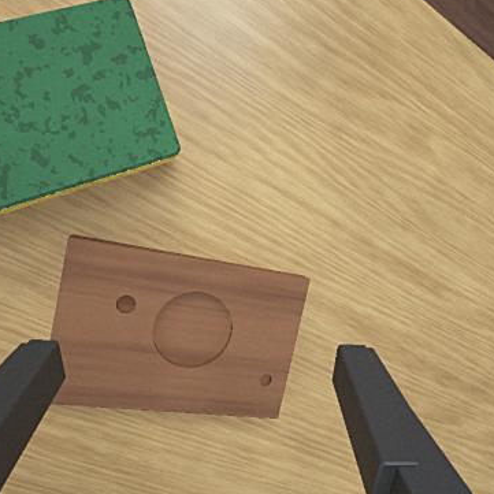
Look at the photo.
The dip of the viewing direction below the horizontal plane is 74 deg.
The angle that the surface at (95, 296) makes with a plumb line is 90 deg.
